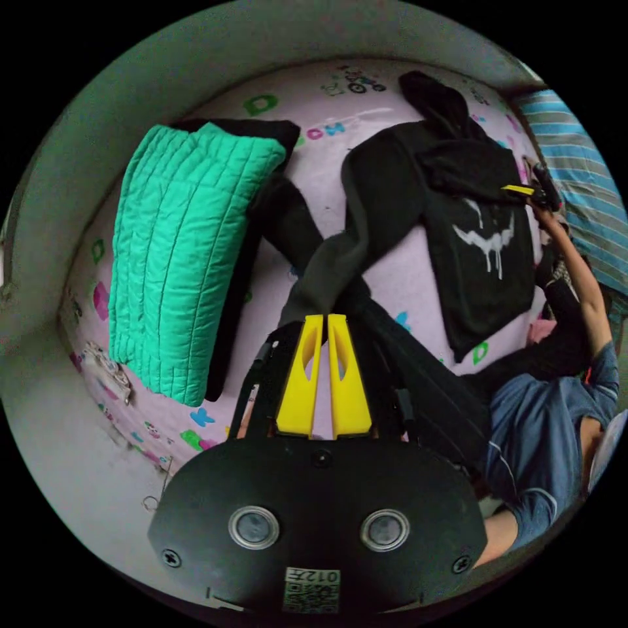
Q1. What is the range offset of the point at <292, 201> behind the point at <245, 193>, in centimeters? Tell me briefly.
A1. I'd say 4.4 centimetres.

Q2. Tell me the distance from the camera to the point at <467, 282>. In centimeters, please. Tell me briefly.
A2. Close to 43.2 centimetres.

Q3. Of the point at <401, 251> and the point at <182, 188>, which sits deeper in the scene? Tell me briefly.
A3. The farther one is the point at <401, 251>.

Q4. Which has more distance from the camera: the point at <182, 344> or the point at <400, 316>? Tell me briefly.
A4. The point at <400, 316>, it's more distant.

